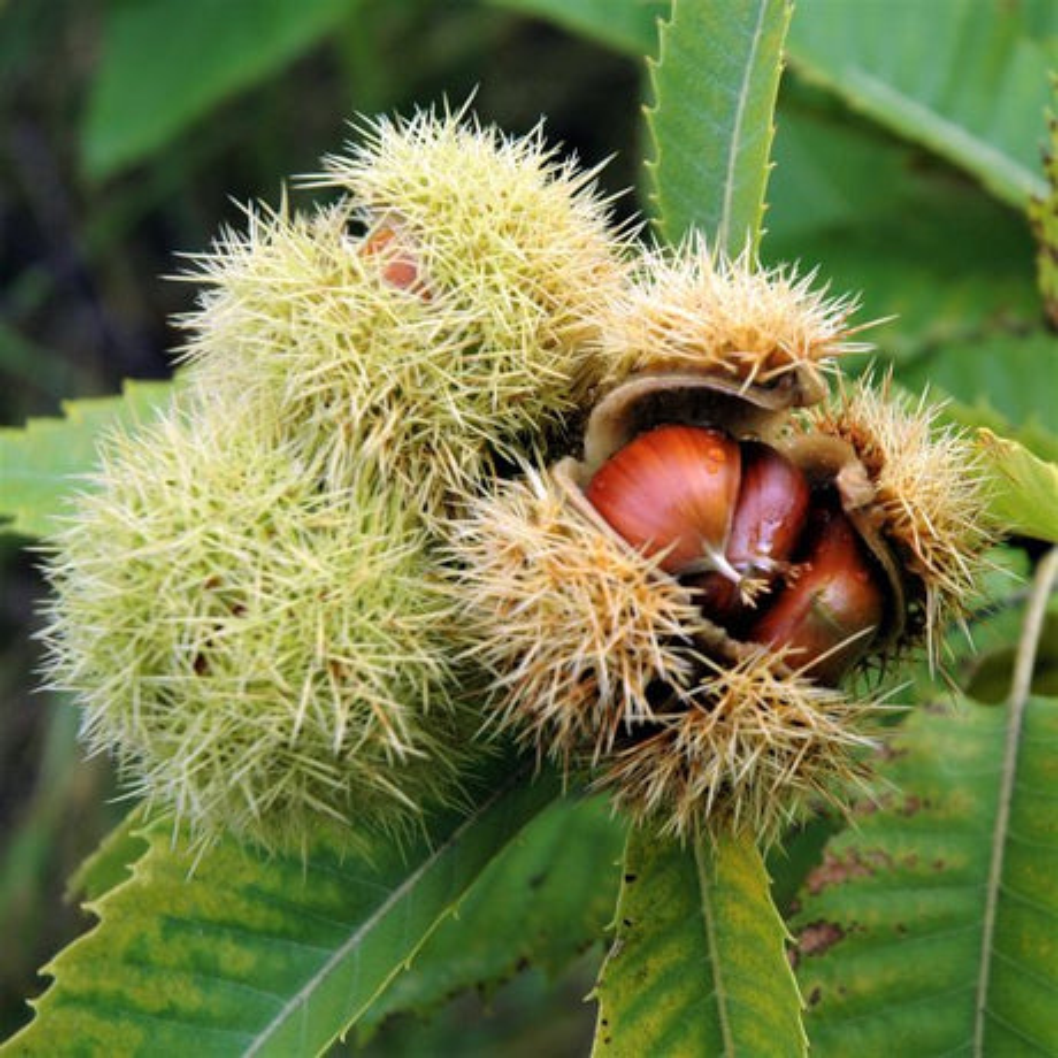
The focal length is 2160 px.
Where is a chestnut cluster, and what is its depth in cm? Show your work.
Pixel: (748, 541)
Edge pixels: (624, 447), (872, 638)
Apparent span = √((872 − 624)² + (638 − 447)²) = 313 px
Actual span ≈ 4.3 cm
Depth = focal length × actual span / apparent span = 2160 × 4.3 / 313 = 29.7 cm
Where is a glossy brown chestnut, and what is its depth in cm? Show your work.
Pixel: (757, 532)
Edge pixels: (725, 624), (783, 456)
Apparent span = √((783 − 725)² + (624 − 456)²) = 178 px
Actual span ≈ 2.5 cm
Depth = focal length × actual span / apparent span = 2160 × 2.5 / 178 = 30.3 cm
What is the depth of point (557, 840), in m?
0.443
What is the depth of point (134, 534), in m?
0.297
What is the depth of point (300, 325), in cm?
30.8
